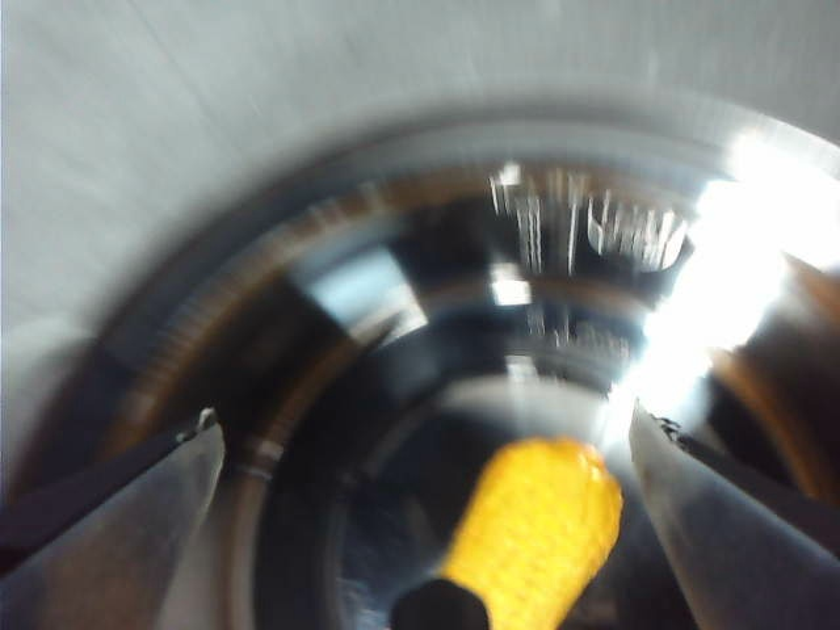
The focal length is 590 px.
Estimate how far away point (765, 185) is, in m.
0.155
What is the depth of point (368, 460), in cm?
23.4
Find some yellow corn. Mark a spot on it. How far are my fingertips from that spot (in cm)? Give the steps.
Where the fingertips would meet: pixel (430, 427), depth ≈ 13.4 cm
Yellow corn: pixel (540, 532), depth ≈ 16.2 cm
Ahead = object depth - fingertip depth = 16.2 - 13.4 = 2.8 cm
Right of the fingertips ≈ 3.0 cm
Down from the fingertips ≈ 3.4 cm
Distance = √(ahead² + right² + down²) = √(2.8² + 3.0² + 3.4²) = 5.3 cm
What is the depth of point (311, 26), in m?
0.404
